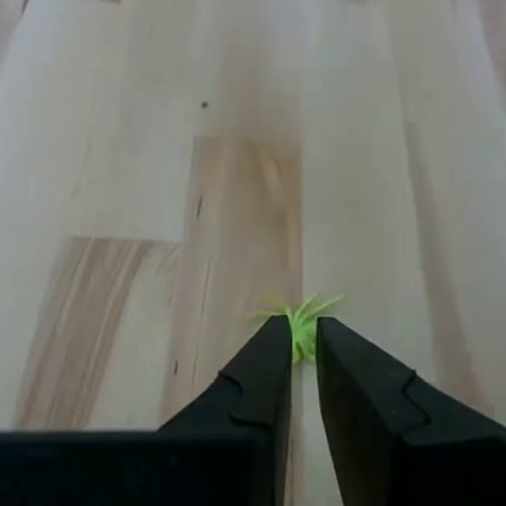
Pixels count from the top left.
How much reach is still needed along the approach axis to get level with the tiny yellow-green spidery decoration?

~4.1 cm

